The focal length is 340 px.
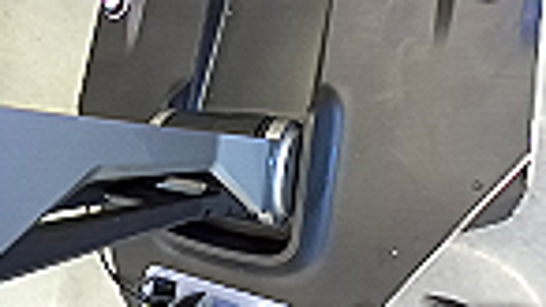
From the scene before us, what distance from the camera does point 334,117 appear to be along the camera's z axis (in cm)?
39.4

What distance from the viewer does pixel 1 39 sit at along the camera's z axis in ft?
3.51

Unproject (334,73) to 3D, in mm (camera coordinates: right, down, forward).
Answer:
(74, -97, 406)

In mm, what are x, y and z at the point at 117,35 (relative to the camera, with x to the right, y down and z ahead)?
(-257, -196, 554)

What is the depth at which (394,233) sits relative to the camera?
360 millimetres

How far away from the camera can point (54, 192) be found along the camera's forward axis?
0.14m

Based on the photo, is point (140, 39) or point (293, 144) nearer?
point (293, 144)

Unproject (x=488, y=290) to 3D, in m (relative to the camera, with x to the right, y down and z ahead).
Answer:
(0.383, 0.244, 0.609)

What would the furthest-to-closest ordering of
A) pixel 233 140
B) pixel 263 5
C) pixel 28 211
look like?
1. pixel 263 5
2. pixel 233 140
3. pixel 28 211

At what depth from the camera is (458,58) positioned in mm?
369

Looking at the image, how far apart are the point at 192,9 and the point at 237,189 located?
1.111 feet

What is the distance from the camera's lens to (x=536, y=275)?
0.58 m

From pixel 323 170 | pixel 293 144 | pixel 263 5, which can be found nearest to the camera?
pixel 293 144

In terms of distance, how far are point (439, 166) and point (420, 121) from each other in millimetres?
52

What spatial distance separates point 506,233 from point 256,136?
522 millimetres

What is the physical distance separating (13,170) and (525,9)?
0.45 m

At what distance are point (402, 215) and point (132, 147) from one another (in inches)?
11.26

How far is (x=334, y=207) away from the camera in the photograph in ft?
1.25

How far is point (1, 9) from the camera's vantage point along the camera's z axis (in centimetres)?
107.0

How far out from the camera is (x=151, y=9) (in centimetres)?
53.6

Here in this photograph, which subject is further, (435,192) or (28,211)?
(435,192)

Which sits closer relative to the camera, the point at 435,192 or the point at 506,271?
the point at 435,192

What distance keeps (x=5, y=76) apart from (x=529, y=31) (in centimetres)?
132.8
